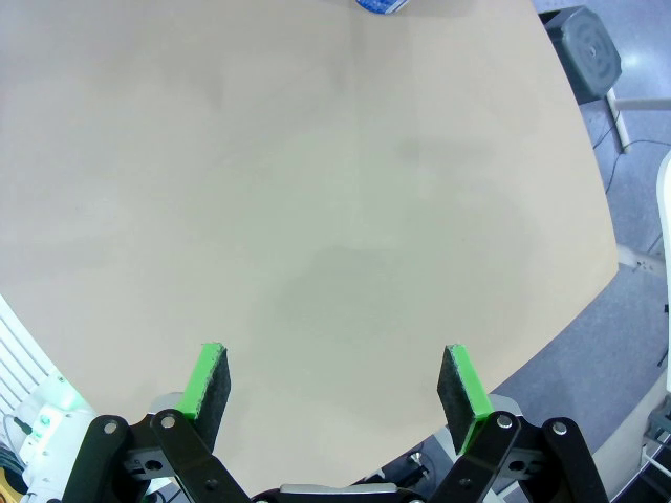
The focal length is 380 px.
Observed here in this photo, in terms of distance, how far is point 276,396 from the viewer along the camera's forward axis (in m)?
0.33

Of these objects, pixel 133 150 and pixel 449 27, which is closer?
pixel 133 150

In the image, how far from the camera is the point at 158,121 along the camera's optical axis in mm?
254

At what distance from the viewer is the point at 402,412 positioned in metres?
0.37

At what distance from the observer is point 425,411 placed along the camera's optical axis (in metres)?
0.38

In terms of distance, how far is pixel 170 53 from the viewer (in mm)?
242

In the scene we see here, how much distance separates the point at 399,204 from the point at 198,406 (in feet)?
0.84

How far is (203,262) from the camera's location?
0.948 ft

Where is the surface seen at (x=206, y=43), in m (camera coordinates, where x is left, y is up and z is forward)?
(0.102, 0.167, 0.247)

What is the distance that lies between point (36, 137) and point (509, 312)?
482 millimetres

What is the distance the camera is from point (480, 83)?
30.7 centimetres

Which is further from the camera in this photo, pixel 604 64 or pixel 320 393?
pixel 604 64

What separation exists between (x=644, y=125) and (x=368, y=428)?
2121 mm

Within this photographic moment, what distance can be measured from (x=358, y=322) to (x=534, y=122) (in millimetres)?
265

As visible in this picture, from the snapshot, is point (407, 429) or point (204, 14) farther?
point (407, 429)

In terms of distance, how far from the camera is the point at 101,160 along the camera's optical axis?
0.25 m

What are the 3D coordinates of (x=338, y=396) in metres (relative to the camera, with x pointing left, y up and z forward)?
(-0.001, -0.132, 0.349)

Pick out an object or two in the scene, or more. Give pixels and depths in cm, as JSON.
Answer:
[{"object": "bare table", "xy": [316, 210], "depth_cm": 30.1}]
